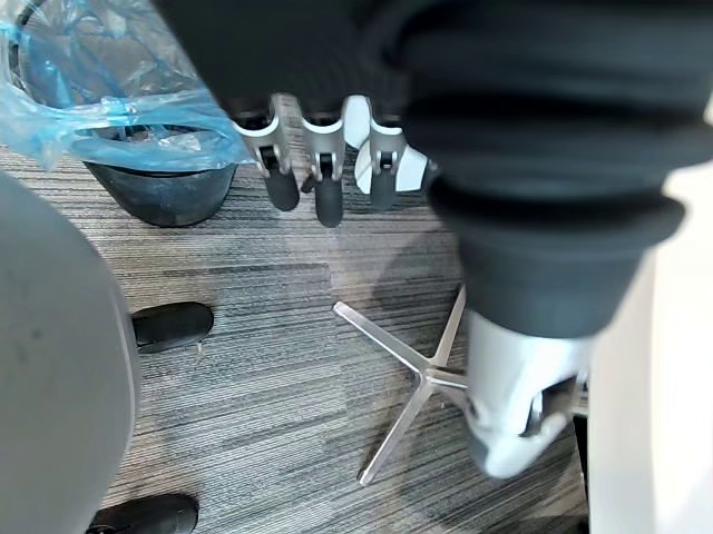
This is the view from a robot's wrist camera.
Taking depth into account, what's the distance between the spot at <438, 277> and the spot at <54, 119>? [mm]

~649 millimetres

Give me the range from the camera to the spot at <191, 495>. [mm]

Around 506 millimetres.

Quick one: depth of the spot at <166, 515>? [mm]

Somewhere near 475 millimetres.

